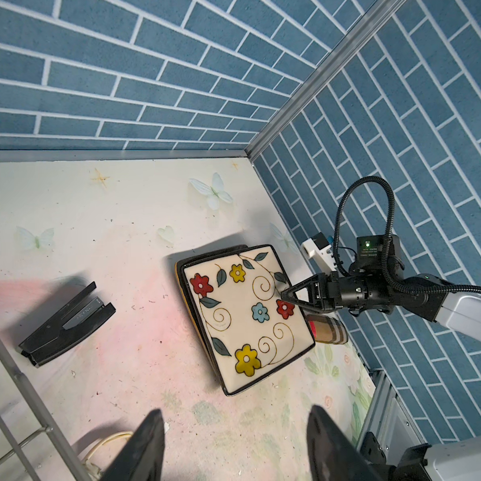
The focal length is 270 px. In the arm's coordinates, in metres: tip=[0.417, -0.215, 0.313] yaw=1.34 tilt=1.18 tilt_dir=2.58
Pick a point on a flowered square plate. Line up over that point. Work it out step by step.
Flowered square plate: pixel (254, 333)
Going straight down, the gripper lands at: (65, 439)
Gap right in the picture ≈ 0.242 m
Gap up in the picture ≈ 0.151 m
Picture right, in the arm's axes = (cos(yaw), sin(yaw)) = (cos(1.34), sin(1.34)) = (0.229, 0.973)
Picture up, in the arm's axes = (-sin(yaw), cos(yaw)) = (-0.973, 0.229)
Move = gap right × picture right + gap up × picture up = 0.242 × (0.229, 0.973) + 0.151 × (-0.973, 0.229) = (-0.092, 0.270) m
Target = tip + move = (0.417, -0.215) + (-0.092, 0.270) = (0.325, 0.055) m
Length of the move = √((-0.092)² + 0.270²) = 0.285 m
Lined up before the move (within 0.02 m)? 0.285 ≥ 0.02, so no
